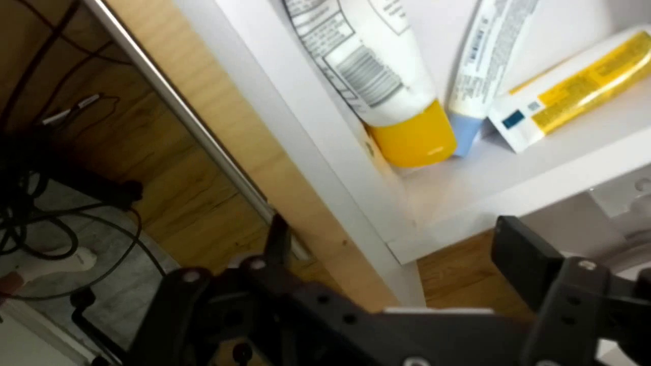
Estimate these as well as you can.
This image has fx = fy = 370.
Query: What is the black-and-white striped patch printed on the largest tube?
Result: A barcode
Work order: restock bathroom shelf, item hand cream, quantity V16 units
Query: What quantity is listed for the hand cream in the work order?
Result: V16 units
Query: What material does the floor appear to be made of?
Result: Brown wood or wood-look flooring
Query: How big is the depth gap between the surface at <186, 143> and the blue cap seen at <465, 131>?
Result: 0.837 m
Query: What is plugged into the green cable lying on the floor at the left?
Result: The cables there are black, not green
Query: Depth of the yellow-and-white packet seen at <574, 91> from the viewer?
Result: 0.172 m
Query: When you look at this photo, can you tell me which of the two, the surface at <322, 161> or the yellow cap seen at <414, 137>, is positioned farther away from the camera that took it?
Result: the yellow cap seen at <414, 137>
